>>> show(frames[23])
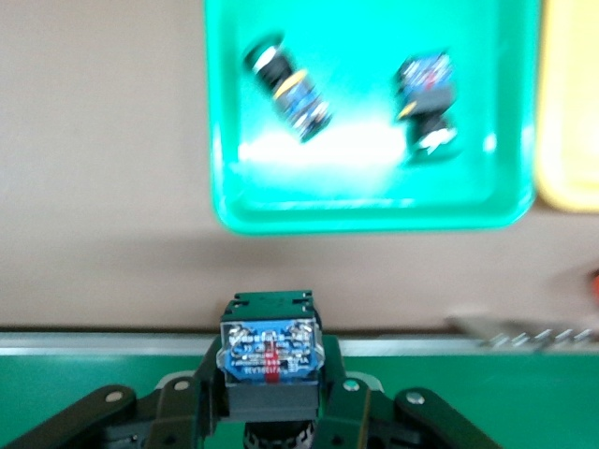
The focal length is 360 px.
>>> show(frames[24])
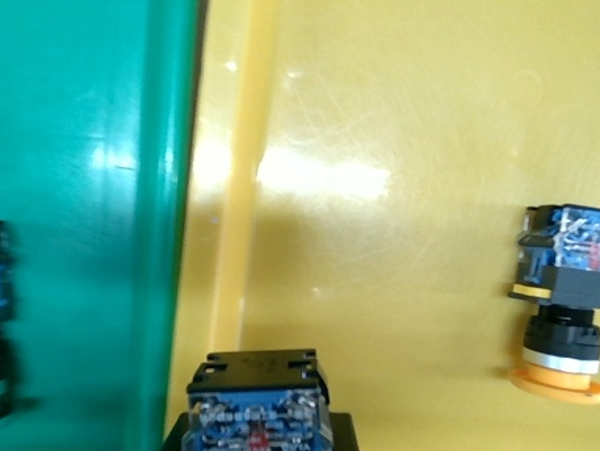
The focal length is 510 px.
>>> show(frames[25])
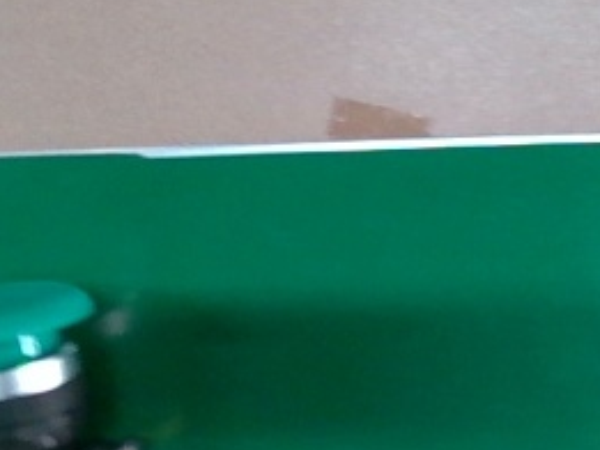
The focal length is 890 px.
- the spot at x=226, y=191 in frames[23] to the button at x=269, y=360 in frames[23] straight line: 18 cm
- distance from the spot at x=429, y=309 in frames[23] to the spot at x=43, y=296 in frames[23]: 33 cm
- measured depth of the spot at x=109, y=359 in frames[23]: 24 cm
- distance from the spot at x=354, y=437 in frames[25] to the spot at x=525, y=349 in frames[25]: 4 cm
